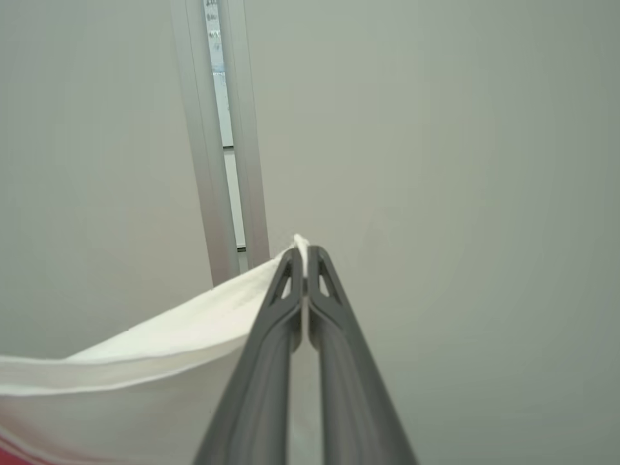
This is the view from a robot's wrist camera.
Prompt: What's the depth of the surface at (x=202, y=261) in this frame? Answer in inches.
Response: 17.0 inches

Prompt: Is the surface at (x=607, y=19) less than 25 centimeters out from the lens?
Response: Nope

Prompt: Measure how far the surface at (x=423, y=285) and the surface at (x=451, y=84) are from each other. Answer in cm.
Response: 26.2 centimeters

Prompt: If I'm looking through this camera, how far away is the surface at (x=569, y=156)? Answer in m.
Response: 0.418 meters

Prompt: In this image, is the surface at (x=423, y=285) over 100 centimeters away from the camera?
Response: Nope

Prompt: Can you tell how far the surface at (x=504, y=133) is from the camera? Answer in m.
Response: 0.409 meters

